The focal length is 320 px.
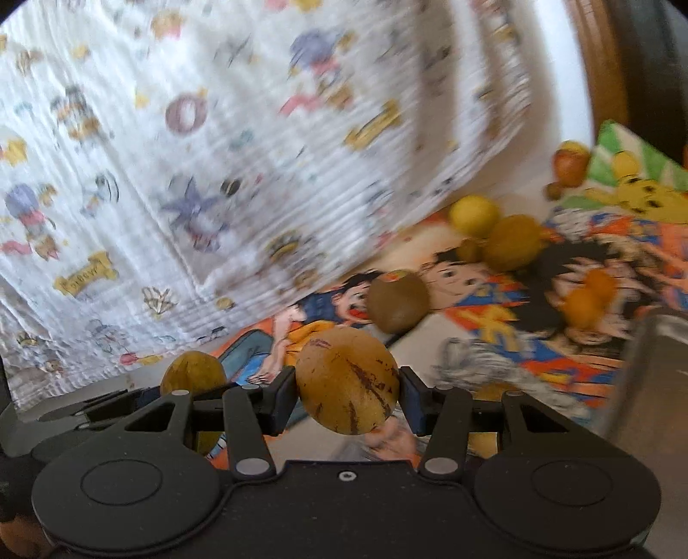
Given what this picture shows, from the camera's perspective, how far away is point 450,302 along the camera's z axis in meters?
0.300

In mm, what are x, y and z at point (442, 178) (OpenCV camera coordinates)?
(112, -138, 351)

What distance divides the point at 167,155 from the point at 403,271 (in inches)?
8.98

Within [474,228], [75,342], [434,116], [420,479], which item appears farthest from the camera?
[474,228]

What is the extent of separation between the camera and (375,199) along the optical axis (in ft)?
1.025

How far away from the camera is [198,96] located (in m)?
0.202

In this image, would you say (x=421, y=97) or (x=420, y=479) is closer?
(x=420, y=479)

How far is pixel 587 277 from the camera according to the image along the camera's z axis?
22.2 centimetres

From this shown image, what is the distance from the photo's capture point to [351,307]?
1.114ft

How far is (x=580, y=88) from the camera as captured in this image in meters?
0.357

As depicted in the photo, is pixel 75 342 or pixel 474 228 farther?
pixel 474 228

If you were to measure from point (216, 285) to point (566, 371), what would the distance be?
0.996 feet

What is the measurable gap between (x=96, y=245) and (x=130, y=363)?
136 mm

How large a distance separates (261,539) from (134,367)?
33.7cm

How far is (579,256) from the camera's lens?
0.282 metres

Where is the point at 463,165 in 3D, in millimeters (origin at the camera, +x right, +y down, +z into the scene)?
(141, -157, 349)

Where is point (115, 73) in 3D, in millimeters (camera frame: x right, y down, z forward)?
(-191, -183, 162)

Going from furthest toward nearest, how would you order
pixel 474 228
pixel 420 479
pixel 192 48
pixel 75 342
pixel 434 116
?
pixel 474 228
pixel 434 116
pixel 75 342
pixel 192 48
pixel 420 479

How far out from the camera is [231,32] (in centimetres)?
18.6

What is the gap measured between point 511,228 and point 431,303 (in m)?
0.111

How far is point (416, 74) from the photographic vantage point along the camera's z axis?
0.876ft

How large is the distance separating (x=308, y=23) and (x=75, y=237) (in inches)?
10.99

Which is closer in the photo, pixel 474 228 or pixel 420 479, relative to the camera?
pixel 420 479
